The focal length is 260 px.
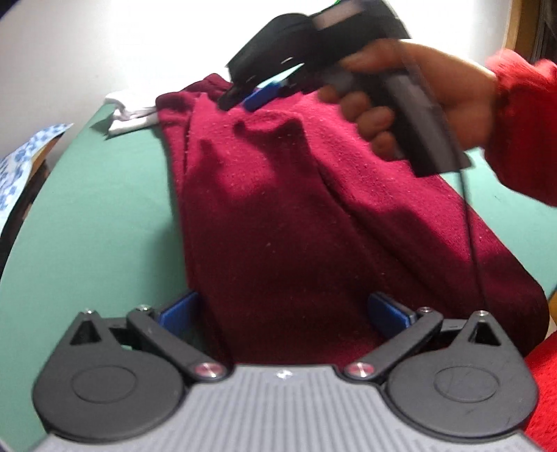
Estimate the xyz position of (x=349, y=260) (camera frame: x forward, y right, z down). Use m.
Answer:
(0.162, 0.039, 0.020)

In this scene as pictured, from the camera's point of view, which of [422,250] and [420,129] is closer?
[420,129]

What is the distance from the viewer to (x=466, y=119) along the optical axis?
137 mm

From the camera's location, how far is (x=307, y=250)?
6.53 inches

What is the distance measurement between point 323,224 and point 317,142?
12.4cm

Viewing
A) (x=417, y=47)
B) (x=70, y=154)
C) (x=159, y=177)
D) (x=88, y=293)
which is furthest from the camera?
(x=70, y=154)

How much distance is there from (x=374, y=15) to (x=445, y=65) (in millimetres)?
58

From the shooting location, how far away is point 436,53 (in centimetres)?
12.4

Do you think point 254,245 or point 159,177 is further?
point 159,177

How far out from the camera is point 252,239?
0.172 meters

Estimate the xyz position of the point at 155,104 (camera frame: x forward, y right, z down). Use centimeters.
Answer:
(33.0, -20.4, -19.3)

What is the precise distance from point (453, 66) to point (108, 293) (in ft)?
0.994

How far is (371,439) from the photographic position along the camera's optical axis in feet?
0.119

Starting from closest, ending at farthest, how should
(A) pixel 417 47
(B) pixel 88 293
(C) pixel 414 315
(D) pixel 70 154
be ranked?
(C) pixel 414 315 < (A) pixel 417 47 < (B) pixel 88 293 < (D) pixel 70 154

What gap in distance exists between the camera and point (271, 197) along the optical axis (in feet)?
0.650

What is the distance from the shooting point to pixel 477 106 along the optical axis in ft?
0.427

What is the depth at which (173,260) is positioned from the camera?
192mm

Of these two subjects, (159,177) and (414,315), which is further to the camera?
(159,177)

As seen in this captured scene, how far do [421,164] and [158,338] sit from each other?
179mm

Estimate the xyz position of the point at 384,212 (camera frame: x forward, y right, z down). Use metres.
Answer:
(0.195, 0.076, -0.013)

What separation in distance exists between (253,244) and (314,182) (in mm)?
74

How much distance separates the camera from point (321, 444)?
37mm

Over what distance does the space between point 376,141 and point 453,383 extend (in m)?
0.163
